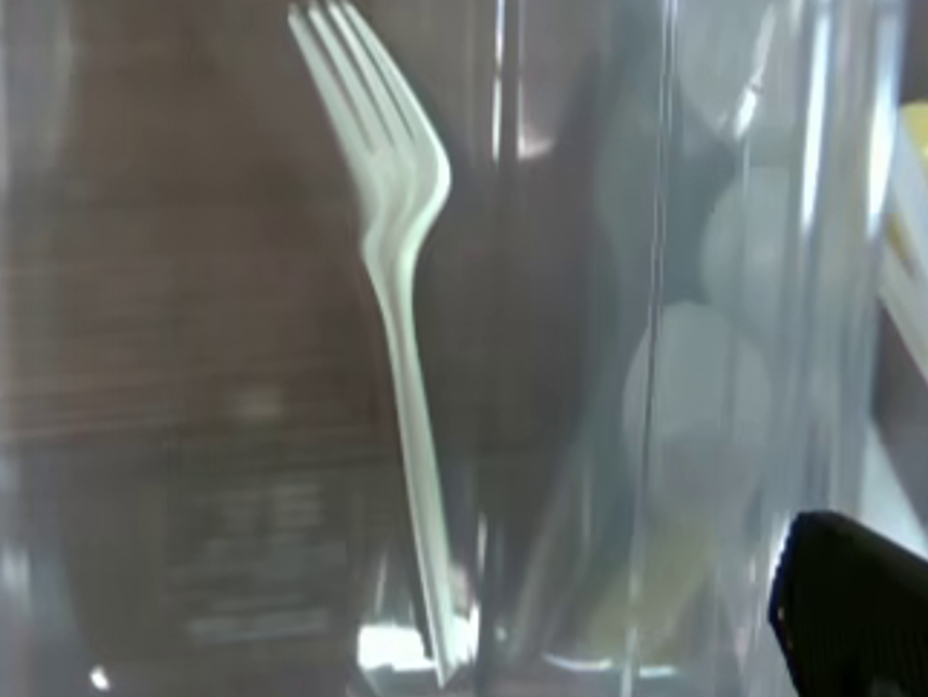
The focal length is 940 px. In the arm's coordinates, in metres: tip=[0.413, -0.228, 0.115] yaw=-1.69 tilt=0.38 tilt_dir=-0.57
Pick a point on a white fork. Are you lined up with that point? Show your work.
White fork: pixel (387, 136)
Where the gripper would land: (250, 311)
Offset right in the image ≈ 0.031 m
Offset up in the image ≈ 0.040 m
Image right, in the arm's axes = (cos(yaw), sin(yaw)) = (cos(-1.69), sin(-1.69)) = (-0.119, -0.993)
Image up, in the arm's axes = (-sin(yaw), cos(yaw)) = (0.993, -0.119)
Move = offset right * image right + offset up * image up = 0.031 * (-0.119, -0.993) + 0.040 * (0.993, -0.119) = (0.036, -0.036) m
Goal = tip + move = (0.413, -0.228) + (0.036, -0.036) = (0.449, -0.264) m
Distance to move = sqrt(0.036^2 + (-0.036)^2) = 0.051 m
Lined up (within 0.02 m)? 0.051 >= 0.02, so no
